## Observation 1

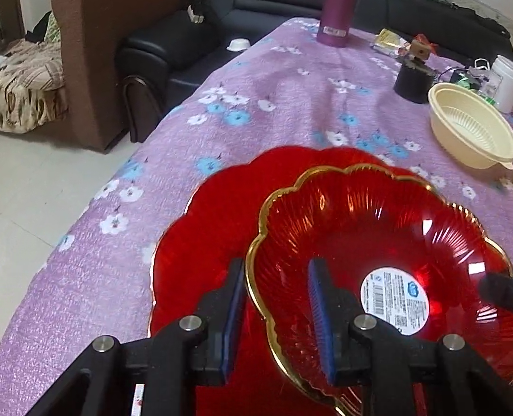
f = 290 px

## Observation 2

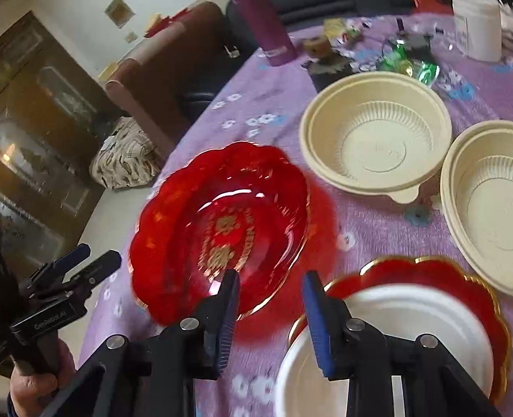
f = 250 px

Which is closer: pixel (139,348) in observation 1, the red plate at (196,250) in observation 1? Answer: Pixel (139,348) in observation 1.
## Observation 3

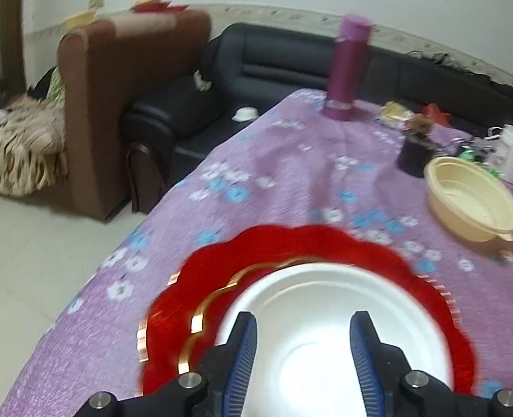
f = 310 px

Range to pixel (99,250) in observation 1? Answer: 7.2 inches.
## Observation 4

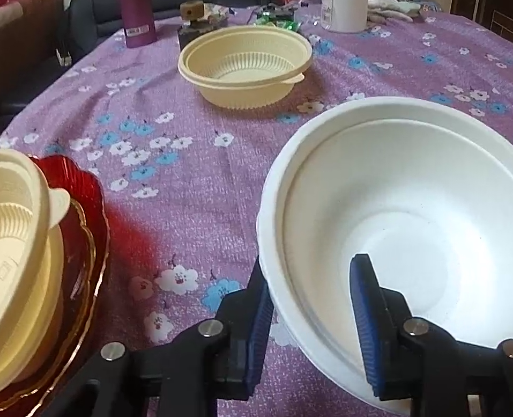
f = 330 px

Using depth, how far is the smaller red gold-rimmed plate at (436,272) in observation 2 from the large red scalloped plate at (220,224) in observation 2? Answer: 8.8 inches.
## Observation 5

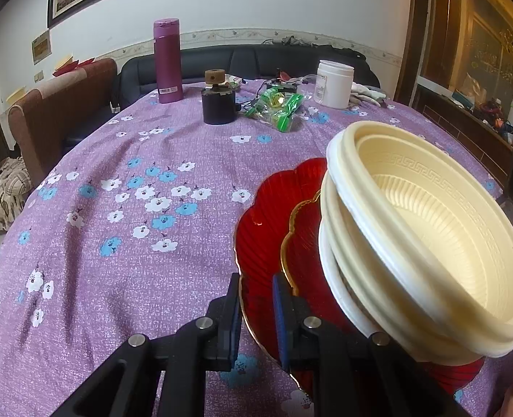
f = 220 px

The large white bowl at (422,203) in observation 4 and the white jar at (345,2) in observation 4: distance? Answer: 18.3 inches.
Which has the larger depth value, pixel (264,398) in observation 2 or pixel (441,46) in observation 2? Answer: Pixel (441,46) in observation 2.
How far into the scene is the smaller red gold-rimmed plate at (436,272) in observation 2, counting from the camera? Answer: 5.5 inches.
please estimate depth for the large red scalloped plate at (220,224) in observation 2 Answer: 11.2 inches.
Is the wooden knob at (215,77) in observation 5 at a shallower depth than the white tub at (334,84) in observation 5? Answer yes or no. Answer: Yes.
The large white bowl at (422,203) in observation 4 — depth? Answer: 6.6 inches.
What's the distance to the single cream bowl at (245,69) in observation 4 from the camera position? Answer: 15.4 inches.
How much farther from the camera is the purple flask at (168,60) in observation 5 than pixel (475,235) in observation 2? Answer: 10.3 inches.
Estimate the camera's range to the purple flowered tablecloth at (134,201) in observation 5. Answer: 8.3 inches.
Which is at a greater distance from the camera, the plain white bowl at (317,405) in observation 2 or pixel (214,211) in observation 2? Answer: Pixel (214,211) in observation 2.
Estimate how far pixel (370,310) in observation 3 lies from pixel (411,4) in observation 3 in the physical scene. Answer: 71.5 inches.
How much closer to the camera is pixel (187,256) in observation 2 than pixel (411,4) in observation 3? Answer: 40.0 inches.
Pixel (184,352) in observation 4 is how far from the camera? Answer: 3.0 inches.
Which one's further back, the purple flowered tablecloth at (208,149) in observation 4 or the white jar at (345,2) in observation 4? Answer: The white jar.
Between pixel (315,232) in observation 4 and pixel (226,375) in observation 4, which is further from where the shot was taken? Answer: Pixel (315,232) in observation 4.
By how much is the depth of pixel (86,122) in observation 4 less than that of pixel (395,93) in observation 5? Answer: 38.7 inches.
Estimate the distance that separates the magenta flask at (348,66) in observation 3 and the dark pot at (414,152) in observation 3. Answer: 9.2 inches.
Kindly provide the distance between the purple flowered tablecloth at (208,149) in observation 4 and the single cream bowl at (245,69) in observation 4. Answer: 6.5 inches.
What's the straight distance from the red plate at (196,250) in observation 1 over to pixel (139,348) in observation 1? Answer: 3.0 inches.
